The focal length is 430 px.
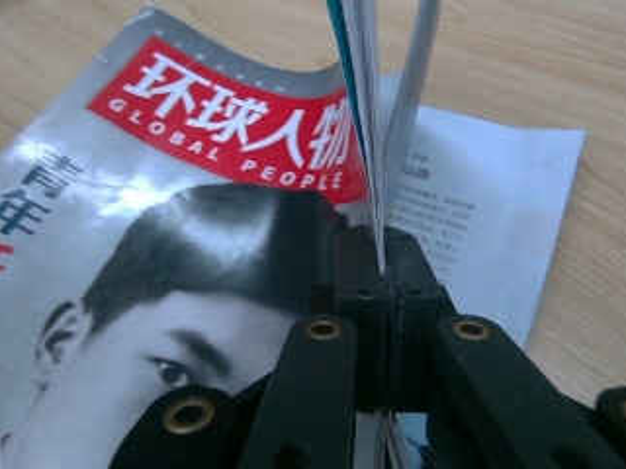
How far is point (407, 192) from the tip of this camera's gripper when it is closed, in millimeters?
66

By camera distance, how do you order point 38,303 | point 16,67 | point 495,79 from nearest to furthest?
point 38,303, point 495,79, point 16,67

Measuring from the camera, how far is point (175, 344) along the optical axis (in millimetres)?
155

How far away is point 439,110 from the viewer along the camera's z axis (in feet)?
0.603

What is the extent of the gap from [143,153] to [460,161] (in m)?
0.138

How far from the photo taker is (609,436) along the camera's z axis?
5.3 cm

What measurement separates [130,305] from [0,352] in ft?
0.156

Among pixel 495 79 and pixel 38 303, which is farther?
pixel 495 79

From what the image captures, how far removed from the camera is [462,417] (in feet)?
0.199

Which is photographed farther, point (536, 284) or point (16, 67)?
point (16, 67)

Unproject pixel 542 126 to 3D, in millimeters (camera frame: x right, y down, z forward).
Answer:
(96, -45, 172)

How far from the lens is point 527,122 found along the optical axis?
0.571ft

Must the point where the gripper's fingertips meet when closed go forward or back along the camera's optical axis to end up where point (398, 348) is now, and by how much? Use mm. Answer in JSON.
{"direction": "back", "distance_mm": 33}

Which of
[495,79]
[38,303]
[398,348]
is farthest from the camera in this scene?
[495,79]

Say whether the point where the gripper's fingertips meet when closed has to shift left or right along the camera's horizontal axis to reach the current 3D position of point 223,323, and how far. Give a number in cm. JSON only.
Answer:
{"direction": "left", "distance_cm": 4.6}

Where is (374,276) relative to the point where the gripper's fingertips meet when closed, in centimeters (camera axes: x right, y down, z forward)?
(-0.2, 0.2, -2.4)

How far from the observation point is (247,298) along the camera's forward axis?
158 millimetres

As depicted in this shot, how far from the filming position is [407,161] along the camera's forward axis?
0.175 meters

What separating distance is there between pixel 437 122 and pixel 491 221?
0.170ft

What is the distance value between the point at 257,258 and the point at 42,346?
0.083 meters

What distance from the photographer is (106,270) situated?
17.1 centimetres

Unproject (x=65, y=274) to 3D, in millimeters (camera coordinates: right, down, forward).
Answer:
(-97, 16, 171)

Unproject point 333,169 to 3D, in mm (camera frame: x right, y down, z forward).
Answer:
(9, -27, 176)

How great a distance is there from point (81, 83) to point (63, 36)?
60 millimetres

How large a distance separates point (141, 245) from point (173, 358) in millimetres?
49

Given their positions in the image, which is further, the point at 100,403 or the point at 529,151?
the point at 529,151

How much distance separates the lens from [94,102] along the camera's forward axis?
20.5cm
